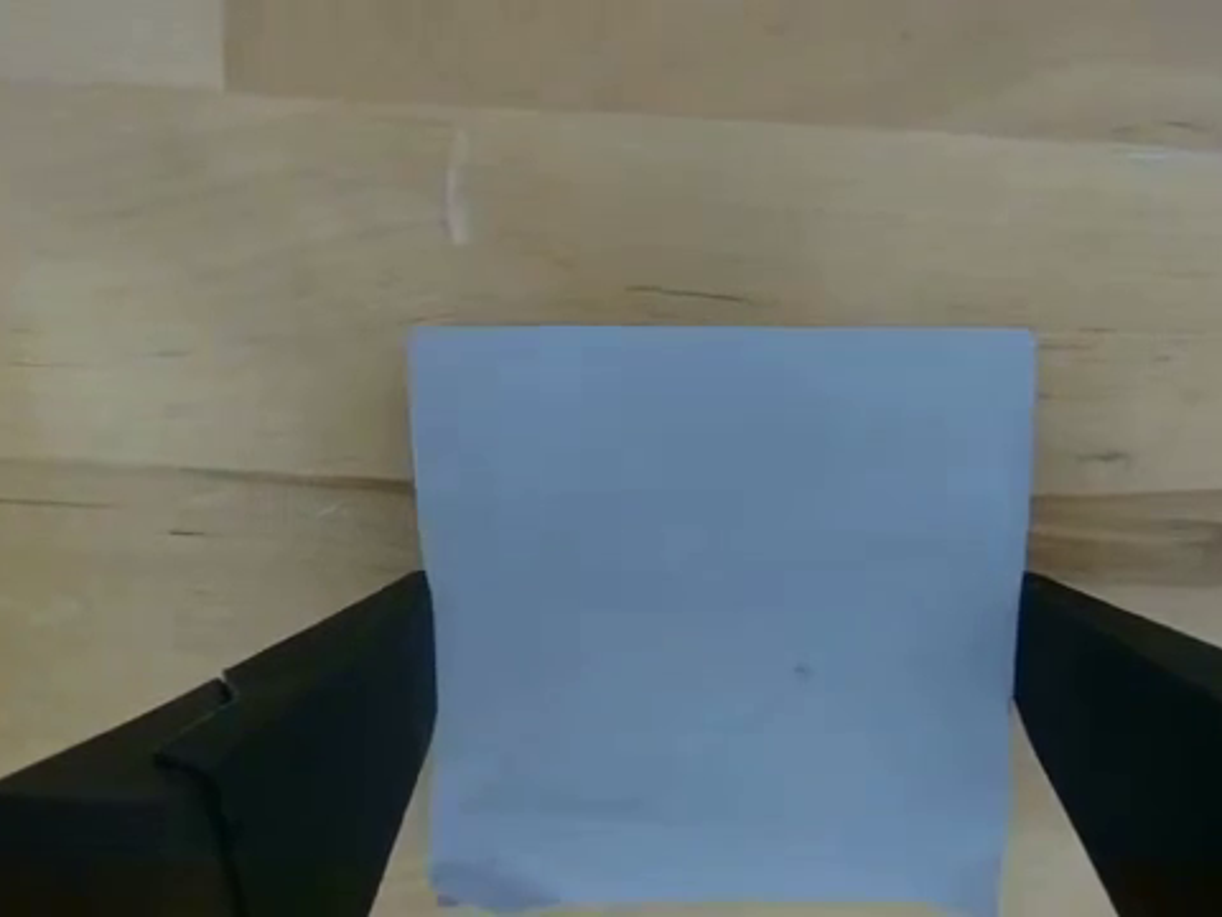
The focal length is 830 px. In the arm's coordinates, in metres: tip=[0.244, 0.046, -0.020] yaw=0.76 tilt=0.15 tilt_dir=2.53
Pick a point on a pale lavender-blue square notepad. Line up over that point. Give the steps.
Pale lavender-blue square notepad: at (719, 612)
Where the gripper would land: (737, 604)
Error right in the picture ~ -0.003 m
Error up in the picture ~ 0.001 m
Picture right, in the arm's axes = (cos(yaw), sin(yaw)) = (cos(0.76), sin(0.76)) = (0.725, 0.689)
Picture up, in the arm's axes = (-sin(yaw), cos(yaw)) = (-0.689, 0.725)
Move = error right * picture right + error up * picture up = -0.003 * (0.725, 0.689) + 0.001 * (-0.689, 0.725) = (-0.003, -0.001) m
Target = tip + move = (0.244, 0.046) + (-0.003, -0.001) = (0.241, 0.045) m
Length of the move = sqrt((-0.003)**2 + (-0.001)**2) = 0.003 m
Lined up to begin with (within 0.02 m)? 0.003 < 0.02, so yes
